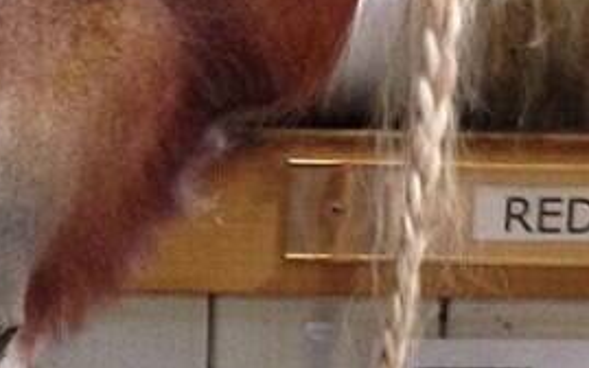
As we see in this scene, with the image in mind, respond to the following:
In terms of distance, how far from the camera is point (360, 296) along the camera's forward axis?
64 cm

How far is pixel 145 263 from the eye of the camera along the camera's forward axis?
0.56 metres

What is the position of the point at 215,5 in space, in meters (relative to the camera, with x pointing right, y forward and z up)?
(-0.02, 0.52, 0.05)

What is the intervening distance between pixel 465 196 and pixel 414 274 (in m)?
0.07

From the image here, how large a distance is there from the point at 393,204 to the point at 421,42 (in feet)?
0.29

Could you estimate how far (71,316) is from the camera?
0.53 metres

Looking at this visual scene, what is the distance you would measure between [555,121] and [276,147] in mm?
115

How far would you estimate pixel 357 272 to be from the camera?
63 cm

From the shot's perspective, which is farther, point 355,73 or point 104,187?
point 355,73

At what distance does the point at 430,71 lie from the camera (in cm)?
54

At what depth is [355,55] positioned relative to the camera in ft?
2.03

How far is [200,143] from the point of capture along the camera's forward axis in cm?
55

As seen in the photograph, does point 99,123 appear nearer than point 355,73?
Yes

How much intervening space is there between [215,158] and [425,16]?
0.09 meters

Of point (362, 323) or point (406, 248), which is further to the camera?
point (362, 323)

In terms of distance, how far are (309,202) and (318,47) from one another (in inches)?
2.9

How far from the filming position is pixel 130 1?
50 cm

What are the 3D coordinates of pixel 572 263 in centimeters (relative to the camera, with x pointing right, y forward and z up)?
(10, 63, -3)

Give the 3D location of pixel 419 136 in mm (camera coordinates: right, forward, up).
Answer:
(38, 543, 14)

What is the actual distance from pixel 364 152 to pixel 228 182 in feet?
0.16

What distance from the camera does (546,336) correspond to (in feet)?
2.19
